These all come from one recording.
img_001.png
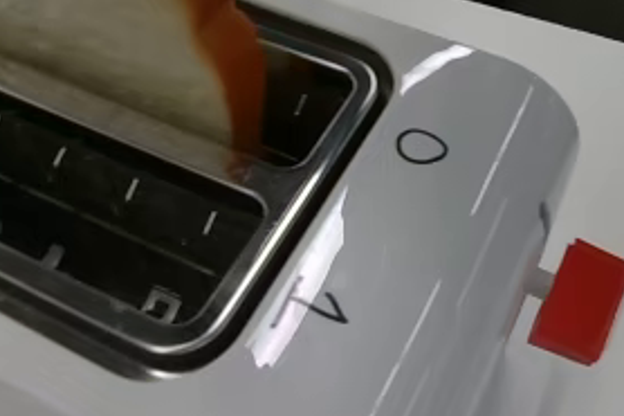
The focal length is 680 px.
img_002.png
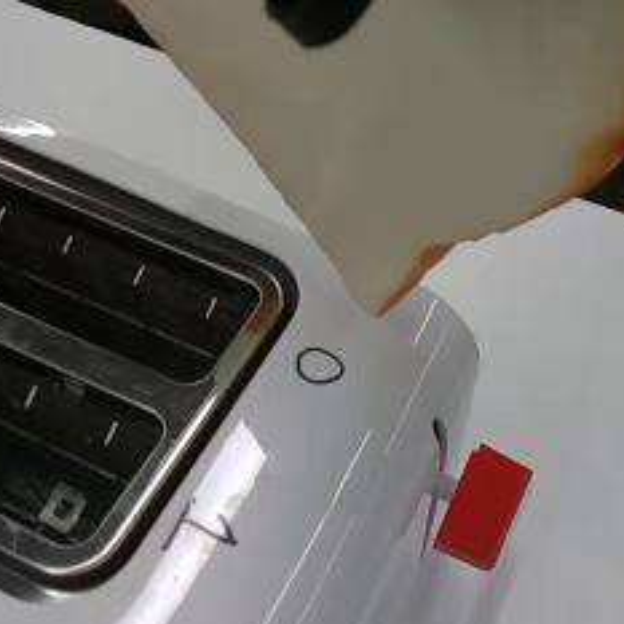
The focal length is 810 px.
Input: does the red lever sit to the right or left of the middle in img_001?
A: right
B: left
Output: A
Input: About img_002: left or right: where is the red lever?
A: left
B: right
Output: B
